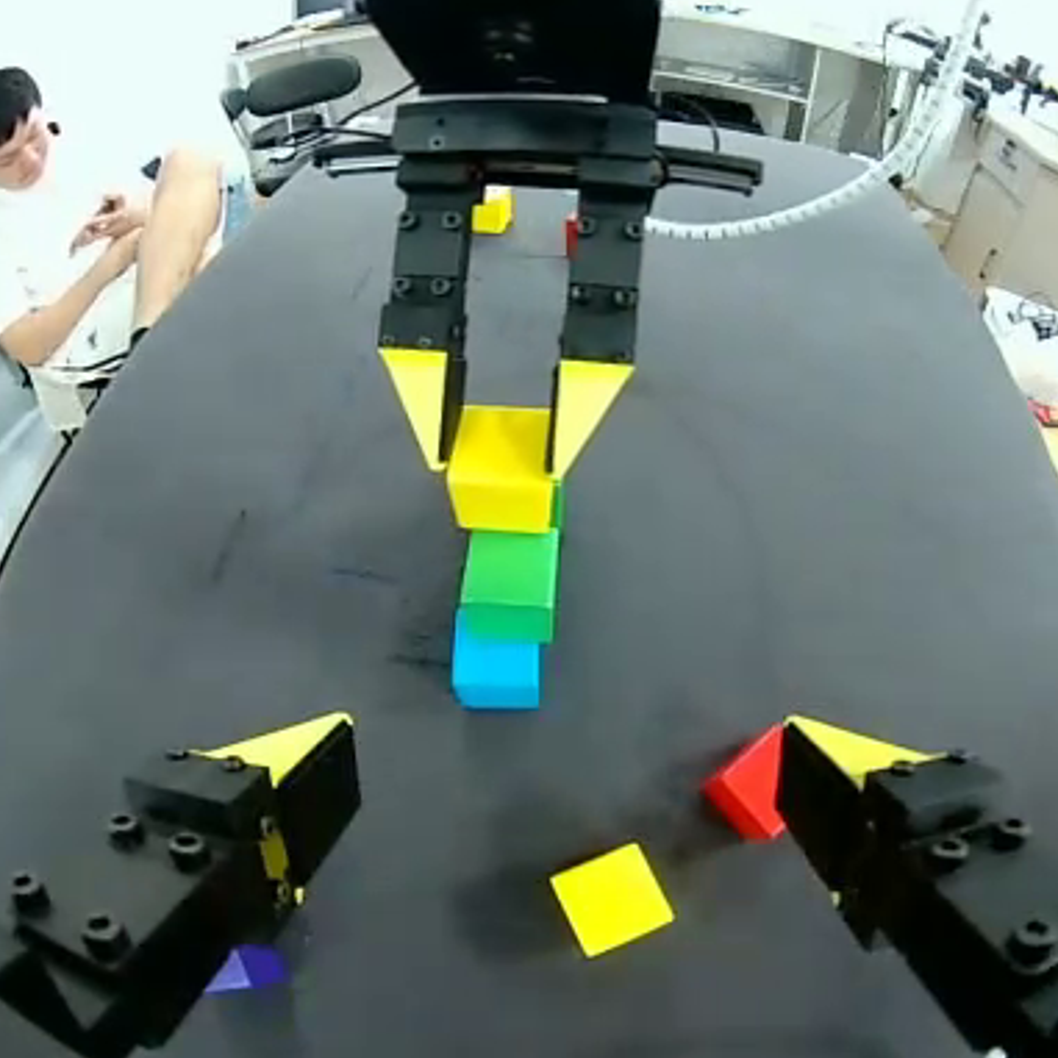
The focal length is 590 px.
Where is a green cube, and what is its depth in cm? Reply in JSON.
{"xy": [512, 567], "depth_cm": 19.1}
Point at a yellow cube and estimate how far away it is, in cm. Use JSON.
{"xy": [609, 895], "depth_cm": 15.9}
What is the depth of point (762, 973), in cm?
16.0
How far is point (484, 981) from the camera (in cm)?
16.0
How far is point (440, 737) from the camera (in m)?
0.216
